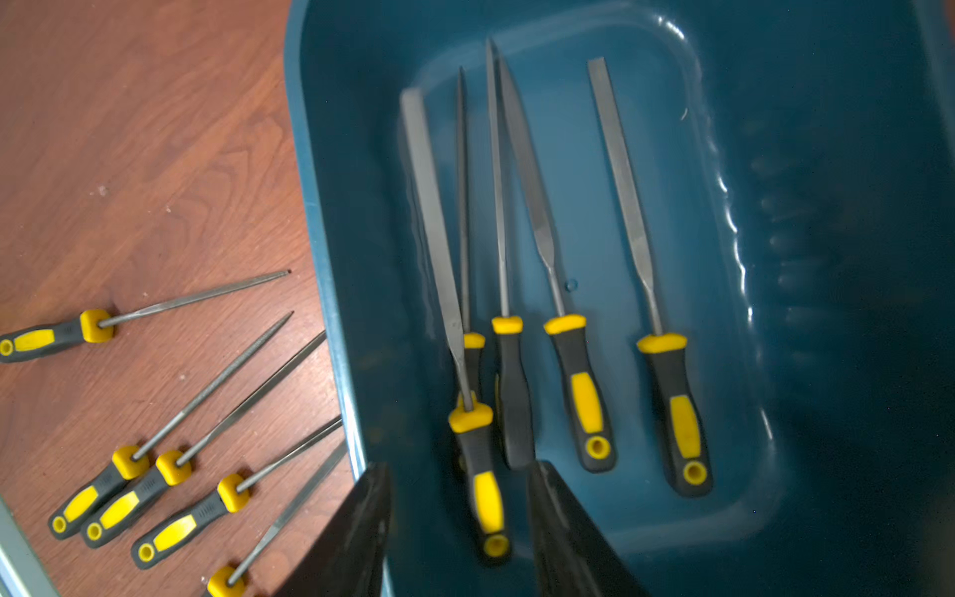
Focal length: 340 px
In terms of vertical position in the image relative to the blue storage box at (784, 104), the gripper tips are further down.
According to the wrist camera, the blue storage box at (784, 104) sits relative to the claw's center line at 0.09 m up.
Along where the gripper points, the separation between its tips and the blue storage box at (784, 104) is 0.07 m.
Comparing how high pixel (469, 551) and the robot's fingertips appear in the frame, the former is lower.
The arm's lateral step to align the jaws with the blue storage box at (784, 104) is 0.11 m to the right.
